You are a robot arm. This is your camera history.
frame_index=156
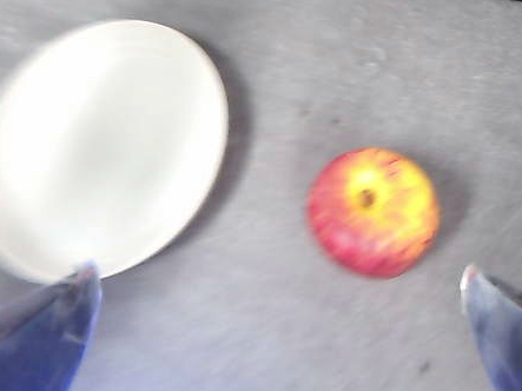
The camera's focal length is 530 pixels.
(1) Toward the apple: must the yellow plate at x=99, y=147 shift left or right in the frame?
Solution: right
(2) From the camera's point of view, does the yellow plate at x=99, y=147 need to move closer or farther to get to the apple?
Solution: closer
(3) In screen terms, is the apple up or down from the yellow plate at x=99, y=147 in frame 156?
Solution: down
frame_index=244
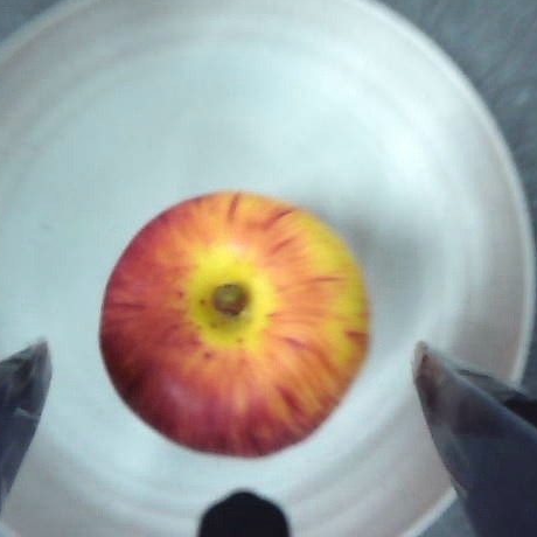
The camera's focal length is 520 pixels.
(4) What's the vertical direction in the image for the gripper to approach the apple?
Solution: up
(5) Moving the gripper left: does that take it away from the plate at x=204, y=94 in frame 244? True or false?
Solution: false
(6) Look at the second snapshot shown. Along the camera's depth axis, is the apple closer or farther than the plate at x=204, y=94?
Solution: closer
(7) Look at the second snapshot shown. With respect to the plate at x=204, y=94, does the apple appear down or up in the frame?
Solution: down
